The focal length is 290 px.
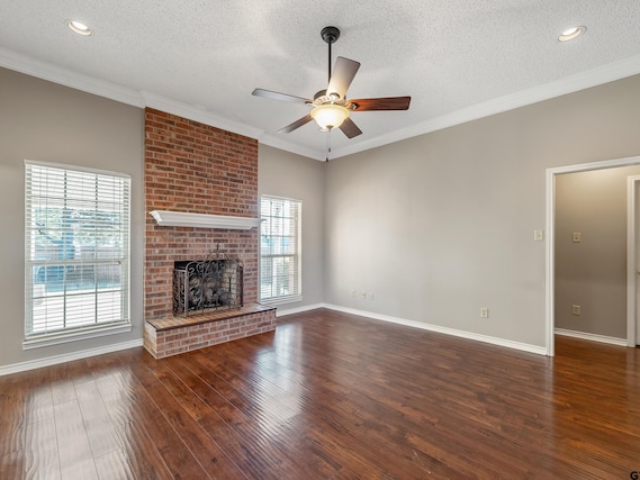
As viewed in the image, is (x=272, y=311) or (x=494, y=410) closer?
(x=494, y=410)

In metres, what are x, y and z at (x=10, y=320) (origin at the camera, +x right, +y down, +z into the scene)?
(-3.05, 0.80, 2.84)

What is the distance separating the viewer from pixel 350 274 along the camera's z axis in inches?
217

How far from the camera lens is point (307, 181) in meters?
5.67

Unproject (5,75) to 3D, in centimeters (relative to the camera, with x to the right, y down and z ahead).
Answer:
(-310, -161, 283)

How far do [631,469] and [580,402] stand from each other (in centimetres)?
77

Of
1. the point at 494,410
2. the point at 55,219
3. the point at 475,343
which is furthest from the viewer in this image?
the point at 475,343

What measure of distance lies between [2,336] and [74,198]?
150 cm

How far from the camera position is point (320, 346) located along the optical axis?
3670mm

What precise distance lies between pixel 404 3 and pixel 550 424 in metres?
3.26

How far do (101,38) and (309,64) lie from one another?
1891 mm

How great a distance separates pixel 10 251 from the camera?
9.32 ft

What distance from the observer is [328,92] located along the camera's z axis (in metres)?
2.28

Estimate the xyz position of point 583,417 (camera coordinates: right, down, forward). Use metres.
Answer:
(1.96, 1.32, 2.20)

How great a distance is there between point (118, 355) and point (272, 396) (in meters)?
2.08

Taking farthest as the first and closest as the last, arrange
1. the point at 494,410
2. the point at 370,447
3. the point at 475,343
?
the point at 475,343 → the point at 494,410 → the point at 370,447

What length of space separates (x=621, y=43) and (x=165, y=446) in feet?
16.1

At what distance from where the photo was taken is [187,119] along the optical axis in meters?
3.97

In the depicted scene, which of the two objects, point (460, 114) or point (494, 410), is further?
point (460, 114)

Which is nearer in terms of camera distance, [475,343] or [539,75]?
[539,75]

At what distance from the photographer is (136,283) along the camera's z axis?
3.61m

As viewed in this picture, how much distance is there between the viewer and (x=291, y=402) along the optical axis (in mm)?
2386

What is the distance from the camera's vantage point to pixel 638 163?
295cm
